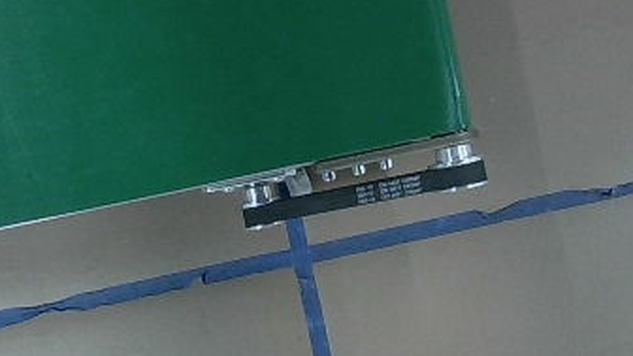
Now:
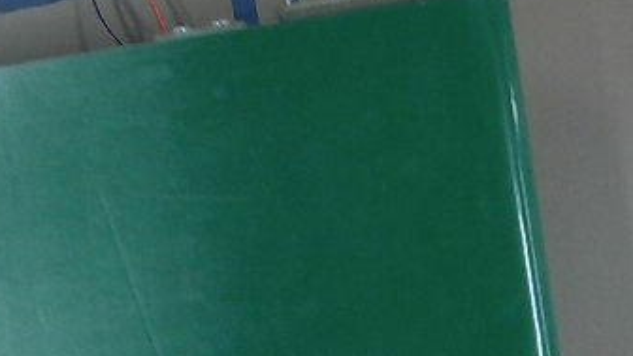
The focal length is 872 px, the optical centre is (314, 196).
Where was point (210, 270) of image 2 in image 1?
[209, 34]
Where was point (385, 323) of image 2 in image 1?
[337, 64]
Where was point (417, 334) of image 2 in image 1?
[360, 70]
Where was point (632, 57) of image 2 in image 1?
out of view
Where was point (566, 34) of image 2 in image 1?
out of view
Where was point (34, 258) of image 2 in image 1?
[79, 34]
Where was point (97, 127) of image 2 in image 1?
out of view
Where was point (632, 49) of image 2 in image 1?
out of view
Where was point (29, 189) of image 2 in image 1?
out of view
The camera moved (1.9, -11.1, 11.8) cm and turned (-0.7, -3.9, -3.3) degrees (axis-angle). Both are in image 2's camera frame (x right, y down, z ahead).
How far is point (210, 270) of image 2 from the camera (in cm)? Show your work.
Same point in image 1: (209, 34)
Lens distortion: small
Without the rotation = (209, 34) rotated by (0.7, 3.9, 3.3) degrees = (278, 20)
Disparity in y = 20 − 270 = -250 px
Pixels from centre = 20 − 196 = -176 px
Depth = (focal length × move down − pixels from centre × move ahead) / disparity = (872 × (-11.1) − (-176) × 11.8) / (-250) = (-9679.2 − (-2076.8)) / (-250) = -7602.4 / (-250) = 30.4 cm
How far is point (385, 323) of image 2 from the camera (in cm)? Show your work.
Same point in image 1: (337, 64)
Lens distortion: small
Without the rotation = (337, 64) rotated by (0.7, 3.9, 3.3) degrees = (405, 56)
Disparity in y = 56 − 323 = -267 px
Pixels from centre = 56 − 196 = -140 px
Depth = (focal length × move down − pixels from centre × move ahead) / disparity = (872 × (-11.1) − (-140) × 11.8) / (-267) = (-9679.2 − (-1652)) / (-267) = -8027.2 / (-267) = 30.1 cm
